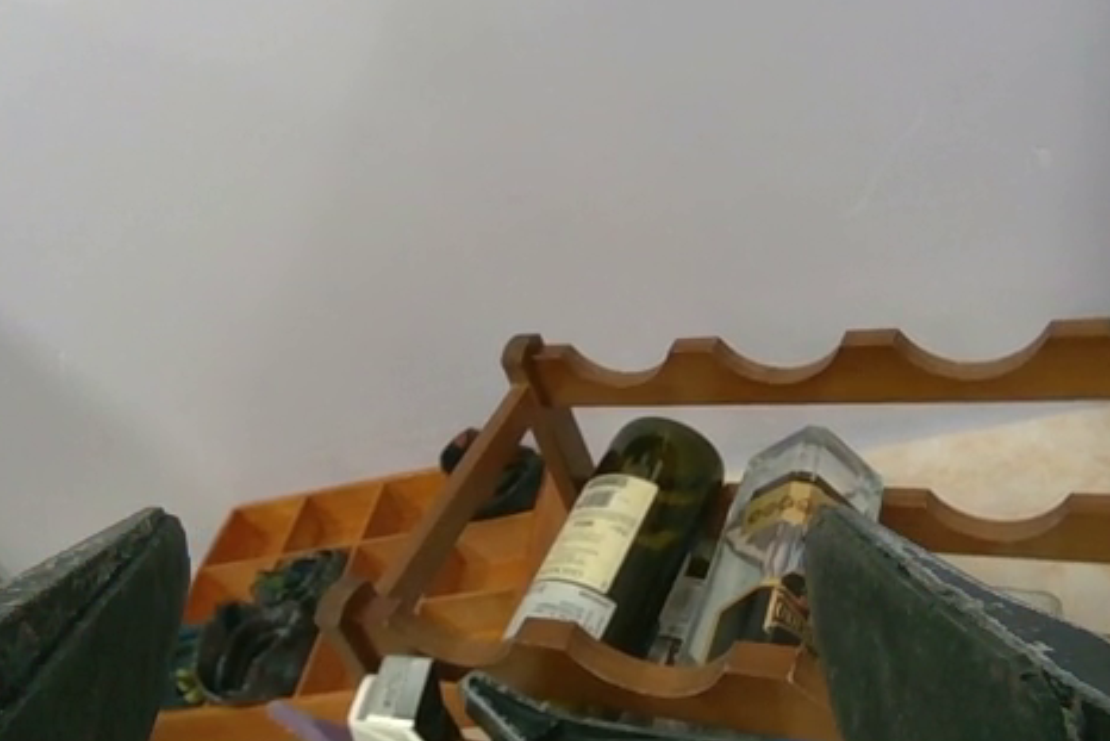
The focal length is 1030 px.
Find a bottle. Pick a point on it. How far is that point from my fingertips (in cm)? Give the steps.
Where the fingertips would meet: at (494, 526), depth ≈ 14.9 cm
Bottle: at (608, 568), depth ≈ 55.6 cm
Forward = object depth - fingertip depth = 55.6 - 14.9 = 40.7 cm
Right of the fingertips ≈ 5.0 cm
Down from the fingertips ≈ 7.9 cm
Total distance = √(forward² + right² + down²) = √(40.7² + 5.0² + 7.9²) = 41.8 cm
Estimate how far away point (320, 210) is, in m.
0.83
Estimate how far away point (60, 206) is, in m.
0.86
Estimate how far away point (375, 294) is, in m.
0.87
